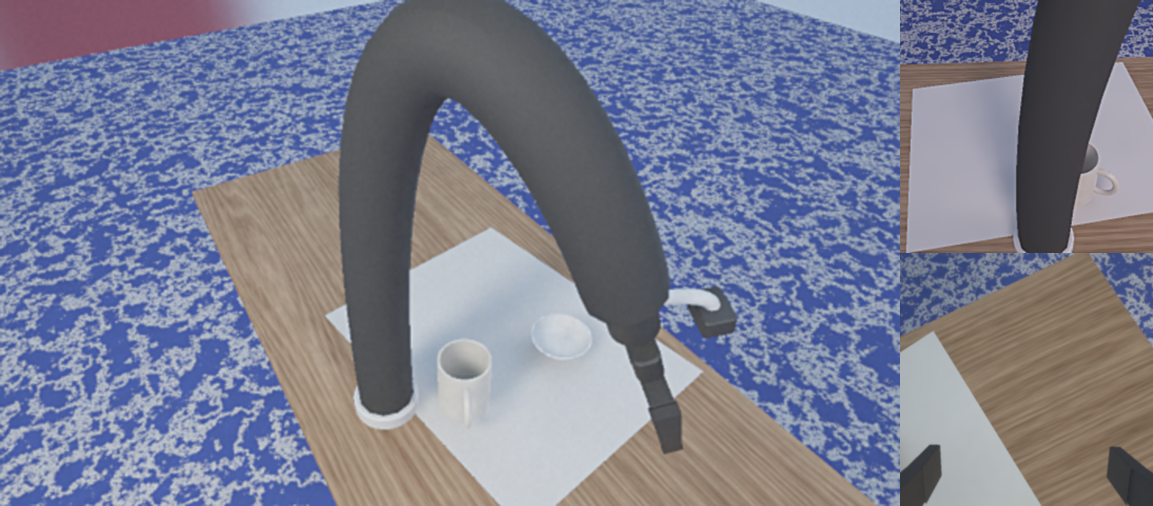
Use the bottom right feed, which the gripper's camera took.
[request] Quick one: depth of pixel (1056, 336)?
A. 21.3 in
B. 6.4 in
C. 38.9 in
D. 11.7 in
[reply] D.
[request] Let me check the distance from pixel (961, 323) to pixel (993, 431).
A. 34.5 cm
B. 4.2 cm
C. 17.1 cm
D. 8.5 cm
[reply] C.
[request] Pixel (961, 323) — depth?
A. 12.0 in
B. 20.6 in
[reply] A.
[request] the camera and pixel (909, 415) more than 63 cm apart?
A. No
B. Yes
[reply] A.
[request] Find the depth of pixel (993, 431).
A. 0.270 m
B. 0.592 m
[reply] A.
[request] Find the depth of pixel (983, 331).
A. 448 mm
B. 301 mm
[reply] B.
